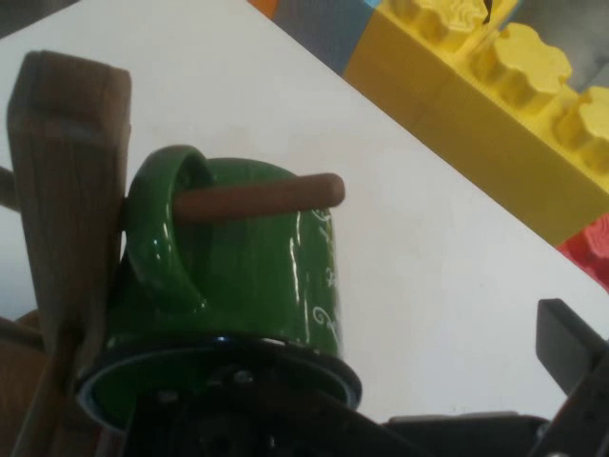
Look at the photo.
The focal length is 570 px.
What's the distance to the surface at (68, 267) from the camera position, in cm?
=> 16.4
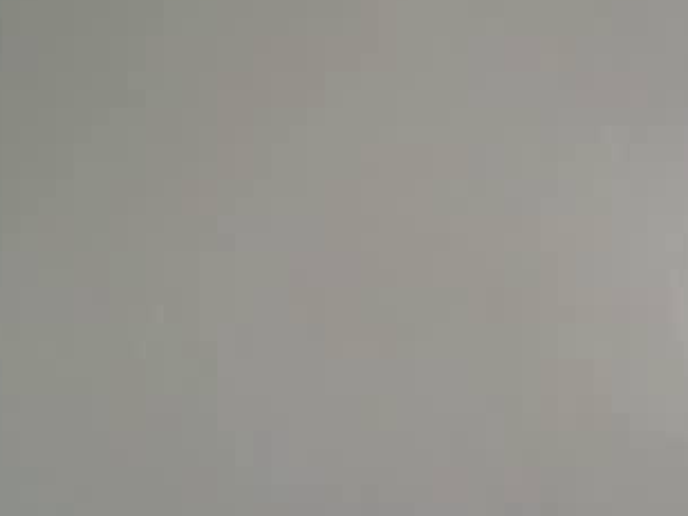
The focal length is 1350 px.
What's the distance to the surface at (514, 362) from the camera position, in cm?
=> 40.2
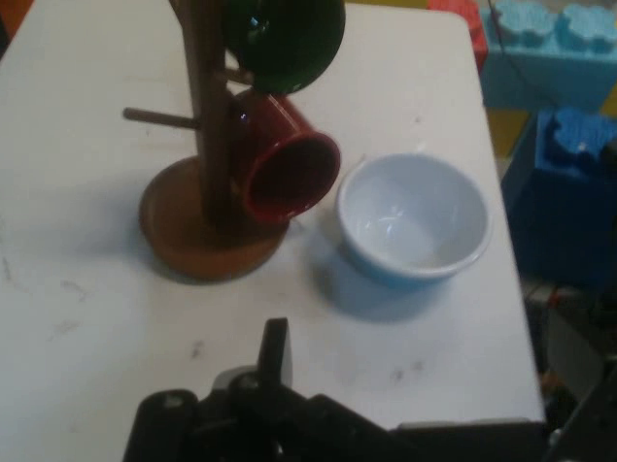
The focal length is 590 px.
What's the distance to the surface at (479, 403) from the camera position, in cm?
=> 51.3
